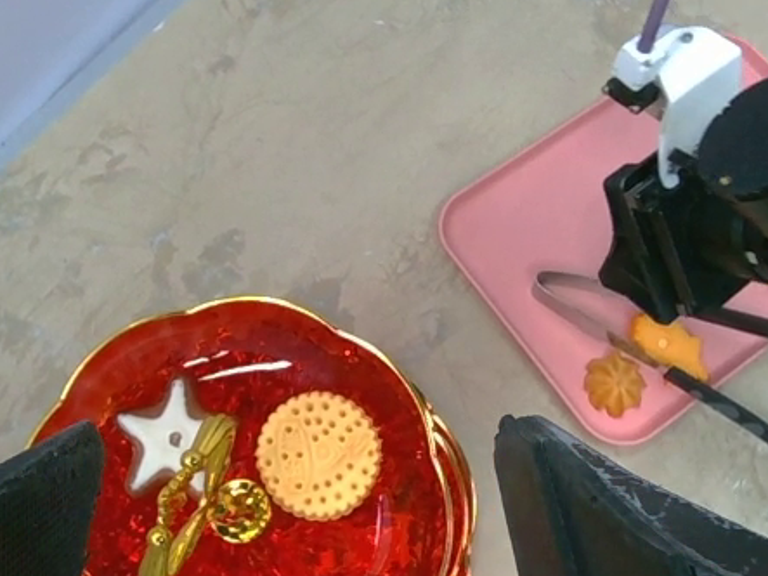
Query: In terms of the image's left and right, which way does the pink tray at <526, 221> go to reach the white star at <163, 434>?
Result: left
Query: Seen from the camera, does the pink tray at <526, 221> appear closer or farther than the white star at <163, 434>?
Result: farther
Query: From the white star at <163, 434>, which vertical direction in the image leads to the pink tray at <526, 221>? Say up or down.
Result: up
